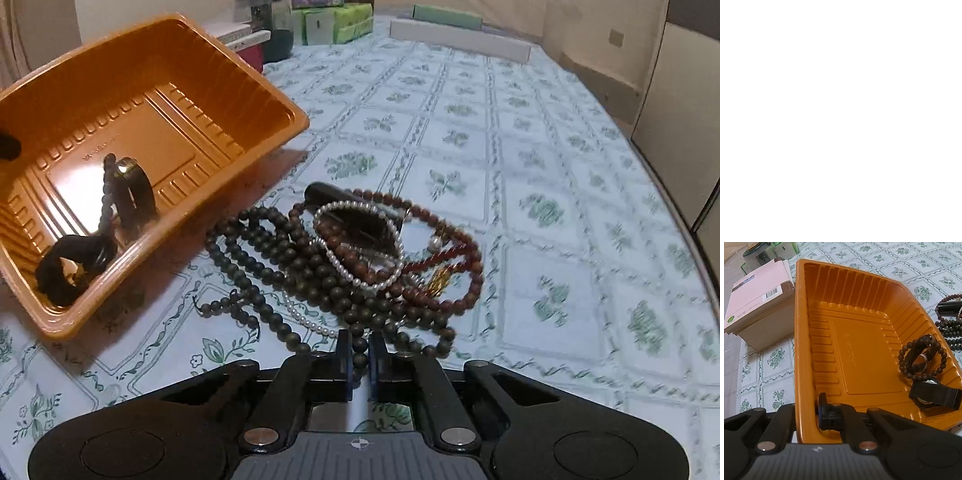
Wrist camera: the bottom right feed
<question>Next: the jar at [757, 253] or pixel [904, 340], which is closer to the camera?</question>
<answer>pixel [904, 340]</answer>
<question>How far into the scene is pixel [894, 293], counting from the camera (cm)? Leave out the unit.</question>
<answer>31.3</answer>
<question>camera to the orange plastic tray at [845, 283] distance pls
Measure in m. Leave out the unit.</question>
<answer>0.279</answer>
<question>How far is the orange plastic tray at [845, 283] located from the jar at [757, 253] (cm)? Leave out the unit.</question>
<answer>38.6</answer>
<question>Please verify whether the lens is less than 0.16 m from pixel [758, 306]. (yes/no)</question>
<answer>No.</answer>
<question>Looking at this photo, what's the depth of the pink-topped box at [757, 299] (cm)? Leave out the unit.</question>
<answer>30.8</answer>
